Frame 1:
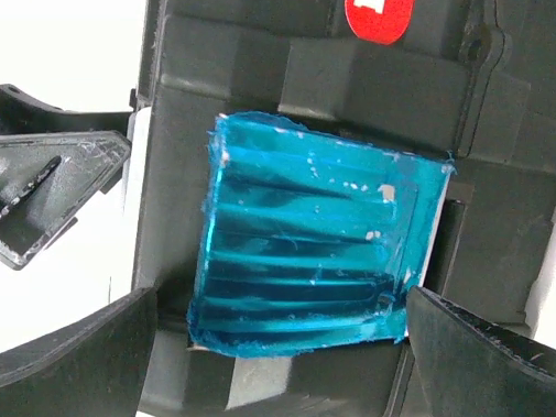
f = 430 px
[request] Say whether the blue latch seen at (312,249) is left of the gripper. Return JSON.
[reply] {"value": false}
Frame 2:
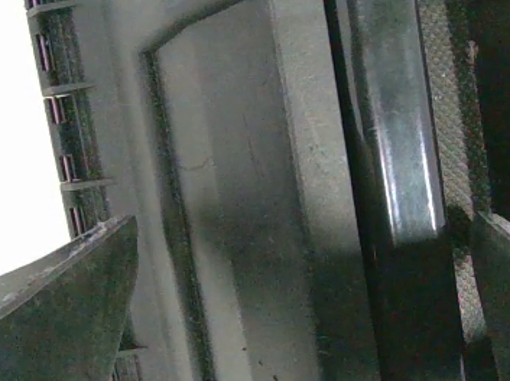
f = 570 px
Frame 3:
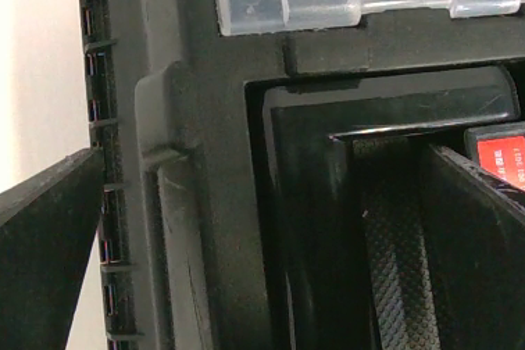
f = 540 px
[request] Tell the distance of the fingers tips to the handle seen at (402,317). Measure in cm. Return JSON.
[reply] {"value_cm": 5.3}
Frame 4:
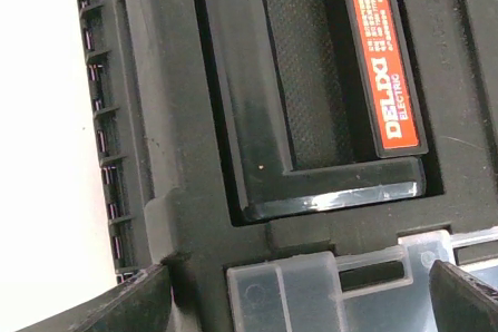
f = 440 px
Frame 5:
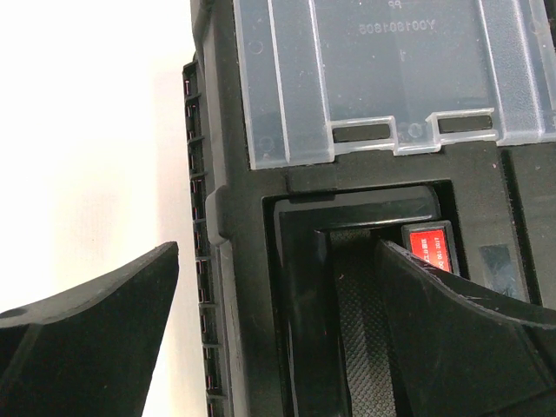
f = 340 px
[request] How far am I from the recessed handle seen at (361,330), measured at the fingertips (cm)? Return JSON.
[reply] {"value_cm": 4.7}
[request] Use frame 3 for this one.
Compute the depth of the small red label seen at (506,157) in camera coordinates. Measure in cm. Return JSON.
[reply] {"value_cm": 13.8}
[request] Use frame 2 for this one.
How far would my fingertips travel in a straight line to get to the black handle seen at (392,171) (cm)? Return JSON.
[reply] {"value_cm": 3.4}
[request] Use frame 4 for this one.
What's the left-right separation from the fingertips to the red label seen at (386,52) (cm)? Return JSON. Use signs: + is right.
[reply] {"right_cm": 3.2}
